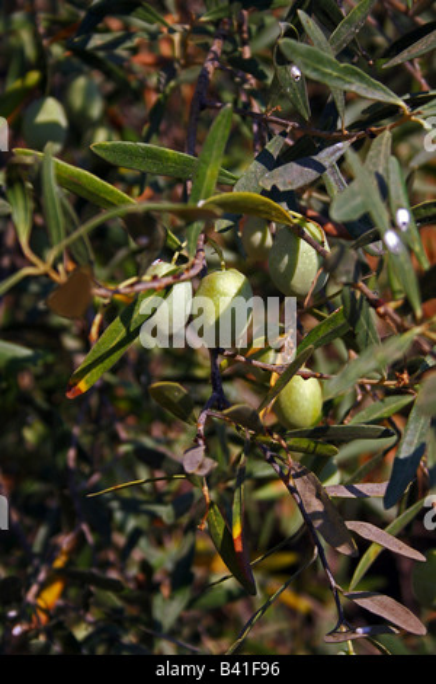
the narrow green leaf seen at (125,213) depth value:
28.7 cm.
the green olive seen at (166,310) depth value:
31.3 cm.
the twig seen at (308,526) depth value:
32.1 cm.
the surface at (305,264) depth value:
32.8 cm.
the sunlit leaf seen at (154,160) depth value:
32.8 cm.
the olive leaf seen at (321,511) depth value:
32.3 cm.
